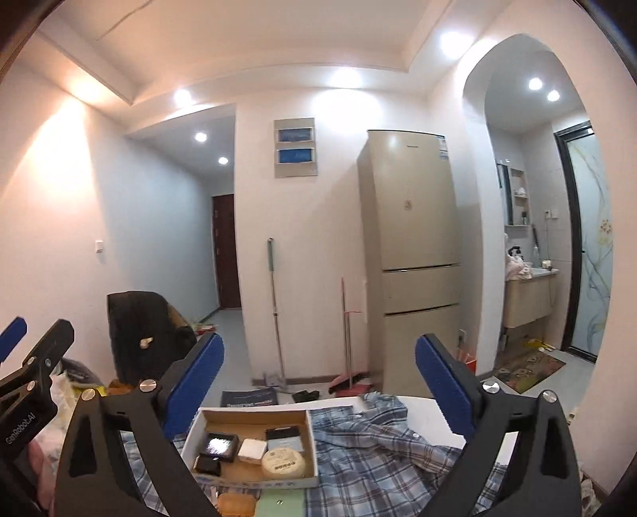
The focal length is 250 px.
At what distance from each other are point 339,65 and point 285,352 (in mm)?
2237

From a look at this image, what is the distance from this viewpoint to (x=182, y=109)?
1.627 meters

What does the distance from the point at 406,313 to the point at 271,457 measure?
3.846ft

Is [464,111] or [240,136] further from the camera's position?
[240,136]

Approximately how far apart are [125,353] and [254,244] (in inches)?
48.15

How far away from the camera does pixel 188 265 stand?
3282 millimetres

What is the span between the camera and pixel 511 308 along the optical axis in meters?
1.415

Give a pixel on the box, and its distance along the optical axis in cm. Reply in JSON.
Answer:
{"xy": [309, 438], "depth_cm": 38.7}

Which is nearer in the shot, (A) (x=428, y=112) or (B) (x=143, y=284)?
(A) (x=428, y=112)

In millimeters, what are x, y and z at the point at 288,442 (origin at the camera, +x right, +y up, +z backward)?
(-54, -328, -365)

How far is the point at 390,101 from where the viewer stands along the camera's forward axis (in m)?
1.705

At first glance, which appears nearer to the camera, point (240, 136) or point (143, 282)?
point (240, 136)

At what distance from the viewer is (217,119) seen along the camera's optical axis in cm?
190.6

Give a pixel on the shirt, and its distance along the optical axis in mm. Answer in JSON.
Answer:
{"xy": [378, 453], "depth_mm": 342}

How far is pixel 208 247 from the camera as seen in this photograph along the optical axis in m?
4.082

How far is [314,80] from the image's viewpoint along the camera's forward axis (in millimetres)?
1563

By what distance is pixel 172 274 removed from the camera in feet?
9.150

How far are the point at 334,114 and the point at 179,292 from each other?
2.841 metres

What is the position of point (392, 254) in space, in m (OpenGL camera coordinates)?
(0.407, 0.062, -1.292)
